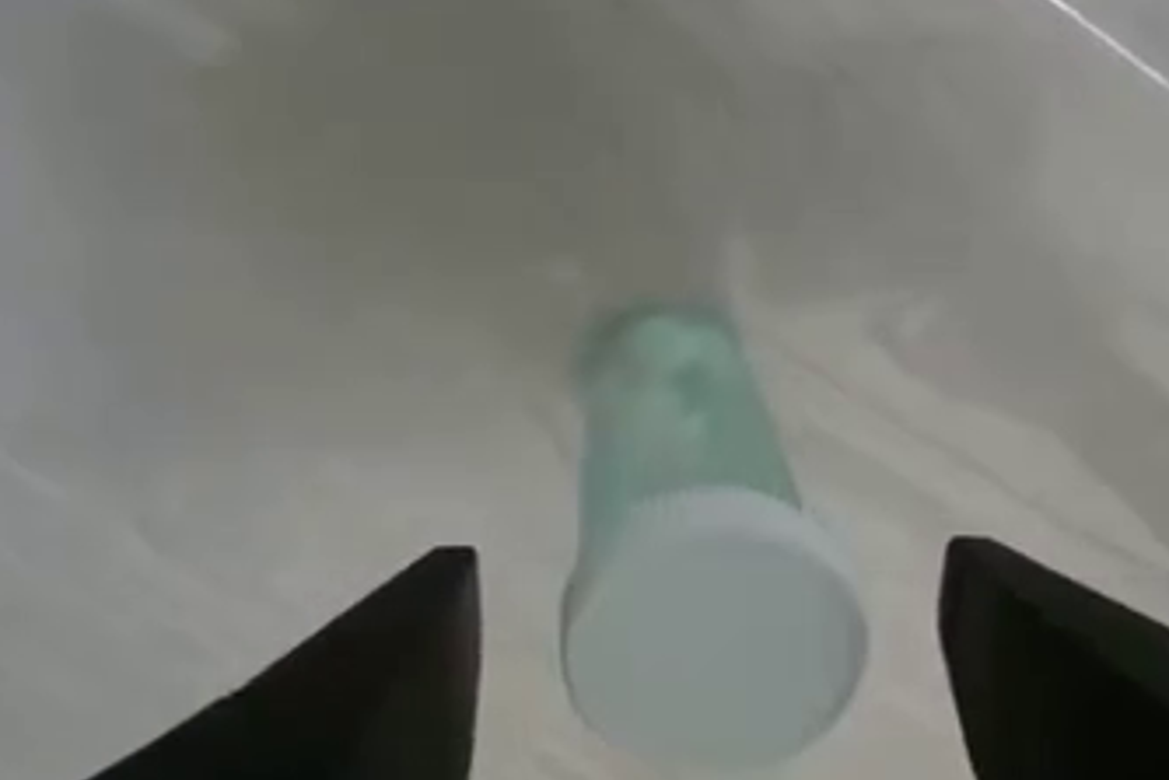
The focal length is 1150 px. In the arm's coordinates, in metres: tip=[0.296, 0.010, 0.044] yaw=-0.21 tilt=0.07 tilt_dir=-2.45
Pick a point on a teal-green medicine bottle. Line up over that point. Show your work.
Teal-green medicine bottle: at (698, 564)
Going straight down, the gripper lands at: (738, 605)
Offset right in the image ≈ -0.004 m
Offset up in the image ≈ 0.013 m
Image right, in the arm's axes = (cos(yaw), sin(yaw)) = (cos(-0.21), sin(-0.21)) = (0.978, -0.208)
Image up, in the arm's axes = (-sin(yaw), cos(yaw)) = (0.208, 0.978)
Move = offset right × image right + offset up × image up = -0.004 × (0.978, -0.208) + 0.013 × (0.208, 0.978) = (-0.001, 0.014) m
Target = tip + move = (0.296, 0.010) + (-0.001, 0.014) = (0.295, 0.024) m
Length of the move = √((-0.001)² + 0.014²) = 0.014 m
Lined up to begin with (within 0.02 m)? 0.014 < 0.02, so yes
